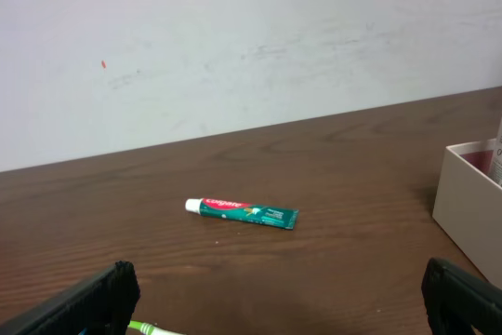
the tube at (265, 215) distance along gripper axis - 23.3 cm
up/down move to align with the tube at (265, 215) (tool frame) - down 14.0 cm
